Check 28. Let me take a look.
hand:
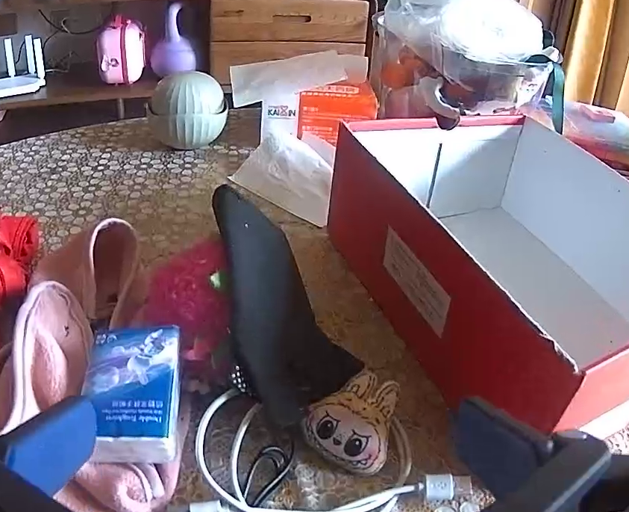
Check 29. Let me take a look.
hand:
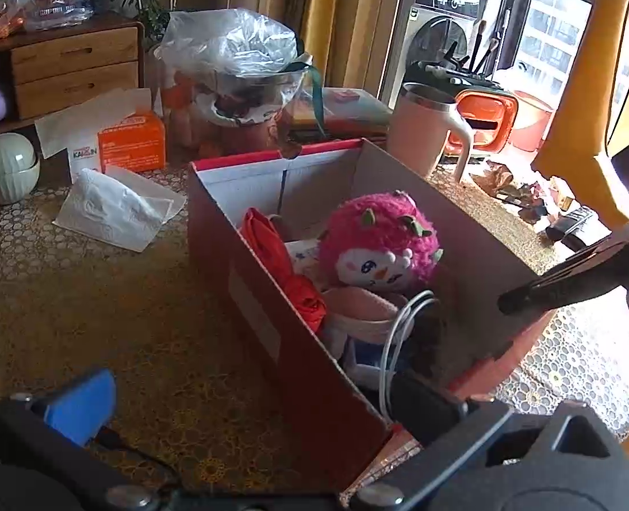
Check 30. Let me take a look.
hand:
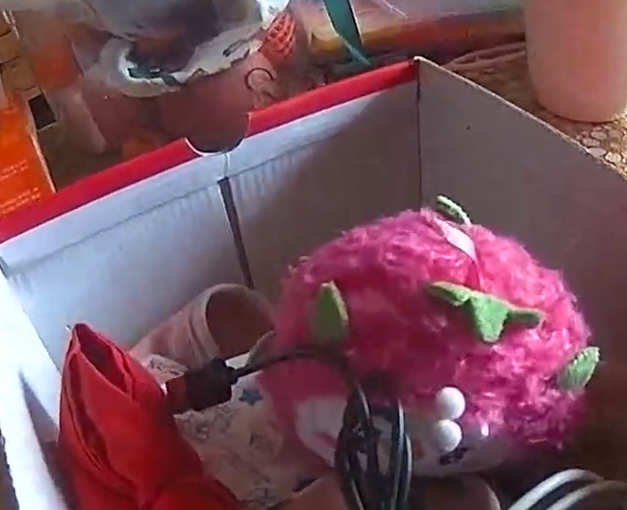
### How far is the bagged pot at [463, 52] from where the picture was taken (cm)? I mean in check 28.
52 centimetres

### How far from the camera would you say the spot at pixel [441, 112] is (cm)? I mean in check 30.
31 centimetres

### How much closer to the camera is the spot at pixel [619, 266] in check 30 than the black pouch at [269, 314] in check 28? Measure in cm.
7 centimetres

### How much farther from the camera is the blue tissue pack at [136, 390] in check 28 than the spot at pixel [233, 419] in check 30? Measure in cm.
4 centimetres

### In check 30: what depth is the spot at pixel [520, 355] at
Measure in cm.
17 centimetres

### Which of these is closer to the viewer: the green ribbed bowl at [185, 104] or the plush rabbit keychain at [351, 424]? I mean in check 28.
the plush rabbit keychain

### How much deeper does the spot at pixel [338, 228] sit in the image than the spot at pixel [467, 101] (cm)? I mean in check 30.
5 centimetres

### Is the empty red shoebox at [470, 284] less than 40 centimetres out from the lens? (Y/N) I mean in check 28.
Y

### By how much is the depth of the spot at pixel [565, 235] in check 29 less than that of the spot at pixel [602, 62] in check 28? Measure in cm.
99 centimetres

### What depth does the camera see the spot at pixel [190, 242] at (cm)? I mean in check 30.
31 centimetres

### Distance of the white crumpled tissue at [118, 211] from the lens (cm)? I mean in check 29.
43 centimetres

